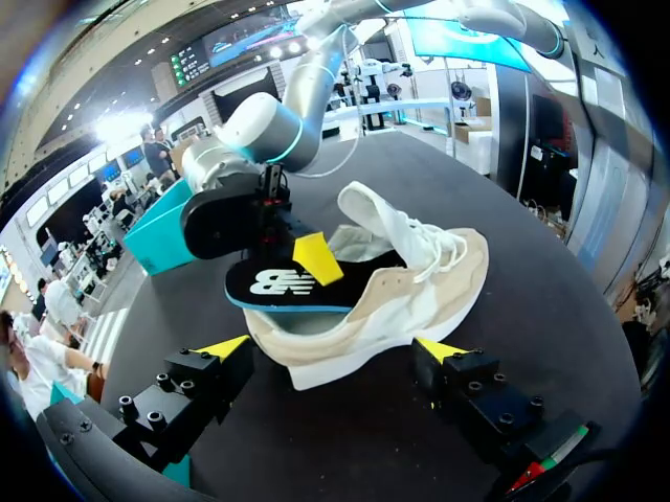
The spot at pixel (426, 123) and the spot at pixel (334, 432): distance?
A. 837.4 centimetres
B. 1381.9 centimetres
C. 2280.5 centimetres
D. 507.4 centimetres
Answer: D.
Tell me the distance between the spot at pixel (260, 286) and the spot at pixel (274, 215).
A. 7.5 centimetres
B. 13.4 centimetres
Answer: A.
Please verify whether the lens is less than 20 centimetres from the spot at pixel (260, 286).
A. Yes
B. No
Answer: A.
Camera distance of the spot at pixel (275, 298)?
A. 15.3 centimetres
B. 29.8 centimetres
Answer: A.
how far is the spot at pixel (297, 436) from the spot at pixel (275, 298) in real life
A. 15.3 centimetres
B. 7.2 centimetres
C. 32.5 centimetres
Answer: A.
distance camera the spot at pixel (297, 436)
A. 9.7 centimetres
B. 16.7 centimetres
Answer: B.
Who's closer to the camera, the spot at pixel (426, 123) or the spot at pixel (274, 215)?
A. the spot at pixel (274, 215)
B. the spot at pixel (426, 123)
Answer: A.
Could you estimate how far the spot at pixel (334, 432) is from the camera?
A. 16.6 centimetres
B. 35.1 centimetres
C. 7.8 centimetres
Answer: A.
